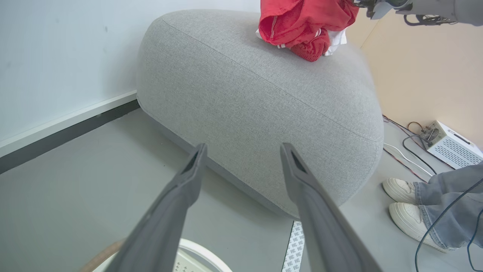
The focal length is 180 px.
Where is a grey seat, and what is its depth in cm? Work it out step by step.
Location: (245, 95)
Endpoints: (137, 67), (381, 153)
Size in pixels = √((381 − 137)² + (153 − 67)²) = 259 px
Real size ≈ 50.0 cm
Distance from the camera = focal length × real size ÷ size in pixels = 180 × 50.0 ÷ 259 = 34.7 cm
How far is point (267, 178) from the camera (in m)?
0.363
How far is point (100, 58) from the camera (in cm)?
39.6
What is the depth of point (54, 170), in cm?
36.5
